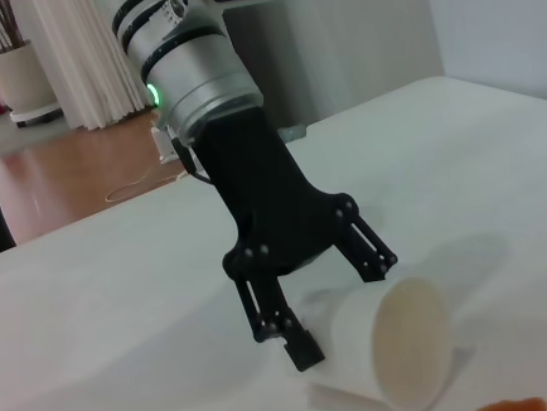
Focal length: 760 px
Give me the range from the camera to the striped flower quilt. I can't see the striped flower quilt here.
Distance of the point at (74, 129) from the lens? The depth is 3.80 m.
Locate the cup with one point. (390, 343)
